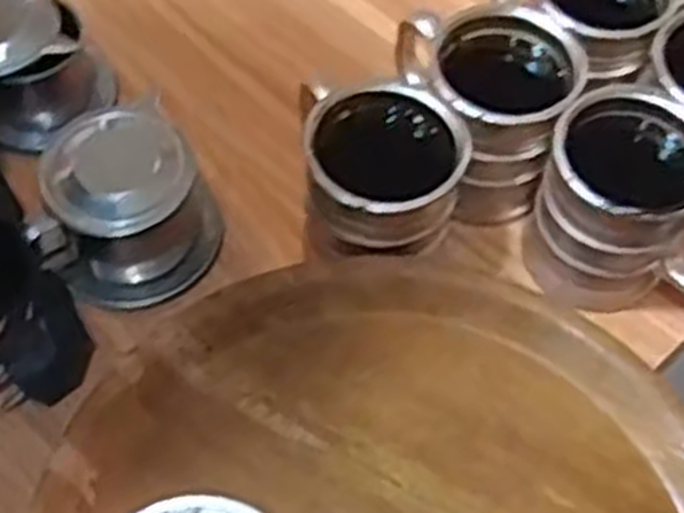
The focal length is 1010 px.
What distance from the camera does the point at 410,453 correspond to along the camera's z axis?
428 mm

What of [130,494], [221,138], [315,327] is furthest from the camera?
[221,138]

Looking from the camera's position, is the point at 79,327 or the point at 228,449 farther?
the point at 79,327

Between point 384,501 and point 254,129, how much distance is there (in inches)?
9.59

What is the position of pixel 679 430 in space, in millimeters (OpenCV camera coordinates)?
(147, 76, 442)

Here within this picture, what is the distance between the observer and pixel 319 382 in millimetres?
441

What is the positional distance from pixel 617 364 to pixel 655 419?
0.029 meters

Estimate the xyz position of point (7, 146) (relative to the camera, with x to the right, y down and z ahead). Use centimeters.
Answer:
(-18.5, -6.1, 56.1)

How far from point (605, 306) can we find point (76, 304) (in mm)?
271

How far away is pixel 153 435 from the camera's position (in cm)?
41.9

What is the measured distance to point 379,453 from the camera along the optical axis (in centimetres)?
42.8

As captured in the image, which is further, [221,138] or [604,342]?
[221,138]

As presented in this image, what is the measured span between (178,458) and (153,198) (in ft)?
0.430

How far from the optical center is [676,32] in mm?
510

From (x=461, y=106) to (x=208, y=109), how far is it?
0.168 metres

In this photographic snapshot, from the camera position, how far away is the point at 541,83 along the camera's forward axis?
52.8 cm

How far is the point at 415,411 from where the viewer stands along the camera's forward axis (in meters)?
0.446

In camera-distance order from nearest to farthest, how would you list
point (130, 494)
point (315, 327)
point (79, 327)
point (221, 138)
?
point (130, 494), point (315, 327), point (79, 327), point (221, 138)

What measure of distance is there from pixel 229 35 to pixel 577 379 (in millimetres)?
303

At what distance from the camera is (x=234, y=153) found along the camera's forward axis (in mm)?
564

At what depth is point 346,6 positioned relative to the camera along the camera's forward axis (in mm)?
626

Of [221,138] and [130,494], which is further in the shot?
[221,138]

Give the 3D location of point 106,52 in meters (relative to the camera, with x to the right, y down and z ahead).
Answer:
(-0.138, -0.119, 0.599)
